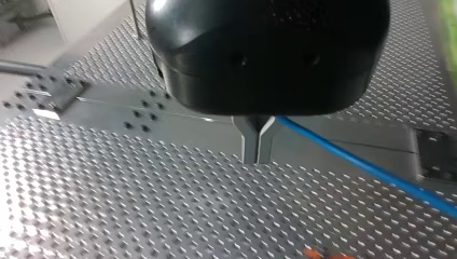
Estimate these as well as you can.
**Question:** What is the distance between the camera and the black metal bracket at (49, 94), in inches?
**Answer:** 23.8

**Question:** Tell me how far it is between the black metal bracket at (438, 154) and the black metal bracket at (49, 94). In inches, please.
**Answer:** 25.8

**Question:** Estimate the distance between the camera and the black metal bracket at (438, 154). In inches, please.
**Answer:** 18.7

